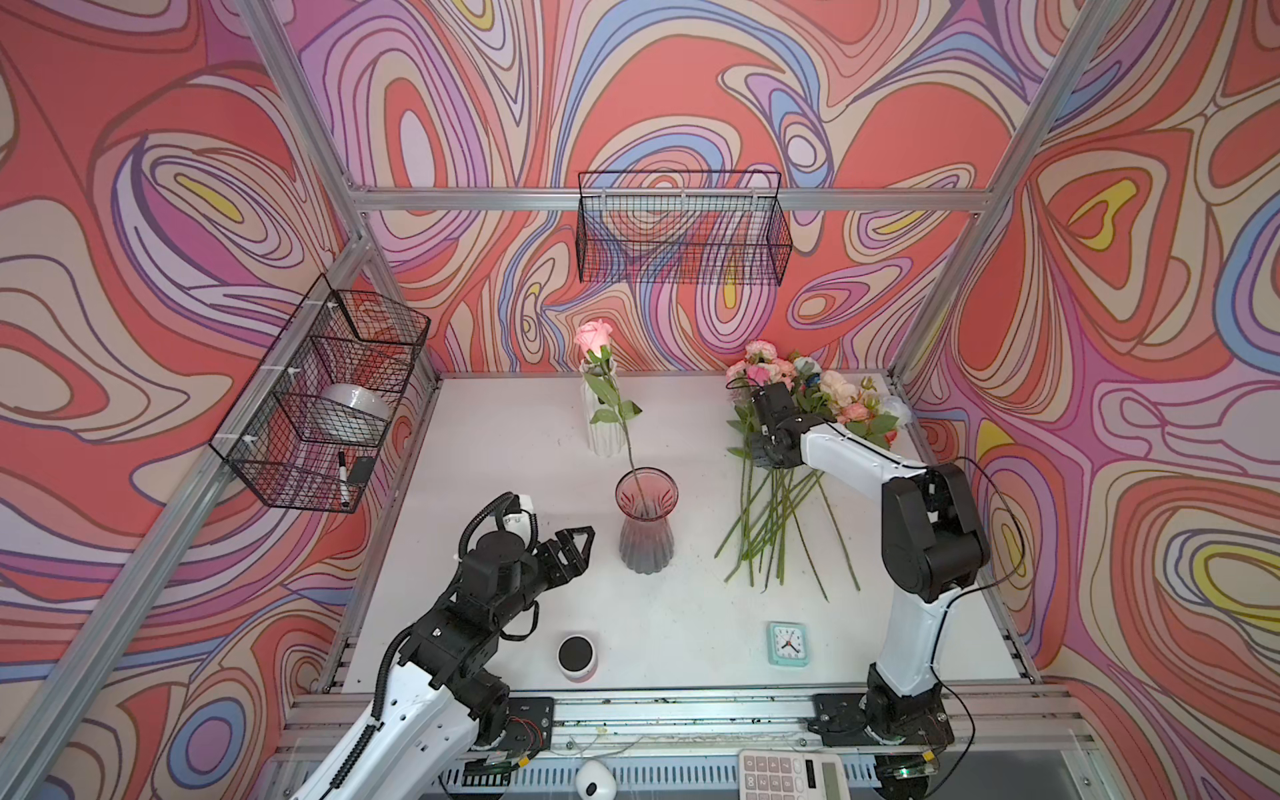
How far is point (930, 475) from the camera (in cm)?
55.8
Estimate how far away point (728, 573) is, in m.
0.903
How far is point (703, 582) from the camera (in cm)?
90.1
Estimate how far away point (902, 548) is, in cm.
53.8
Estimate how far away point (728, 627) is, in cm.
83.8
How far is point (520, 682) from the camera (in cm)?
79.3
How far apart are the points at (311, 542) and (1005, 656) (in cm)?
118.3
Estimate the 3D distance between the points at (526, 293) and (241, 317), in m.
0.536
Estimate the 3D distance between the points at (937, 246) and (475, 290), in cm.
100.0
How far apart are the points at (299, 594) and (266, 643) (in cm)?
8.5
